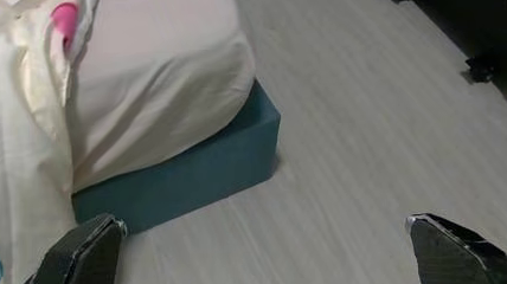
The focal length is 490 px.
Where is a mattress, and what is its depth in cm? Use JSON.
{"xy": [166, 68], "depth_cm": 54.3}
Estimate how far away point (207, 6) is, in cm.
57.5
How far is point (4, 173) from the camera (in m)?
0.468
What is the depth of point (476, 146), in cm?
93.4
